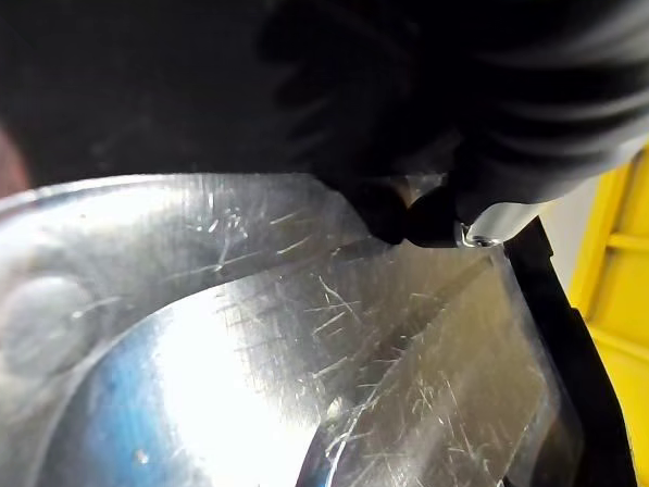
Need depth of the spot at (84, 151) from the camera.
A) 133mm B) 77mm C) 45mm
Answer: B)
am i right that the spot at (48, 425) is further from camera than the spot at (474, 295)
A) No B) Yes
Answer: A)
Camera-to-spot at (271, 398) range?
A) 226mm B) 91mm C) 143mm D) 356mm
Answer: B)
How far does the camera sit from the spot at (221, 232)?
A) 59mm B) 146mm C) 93mm
Answer: C)
what is distance of the spot at (389, 415) to the camera
A) 194mm B) 111mm
Answer: B)
What's the depth of the spot at (59, 377) in this frame?
A) 73mm B) 114mm
Answer: A)
Please determine how far apart the spot at (59, 377) and the spot at (474, 295) are.
A) 1020mm B) 538mm C) 150mm D) 284mm
Answer: C)
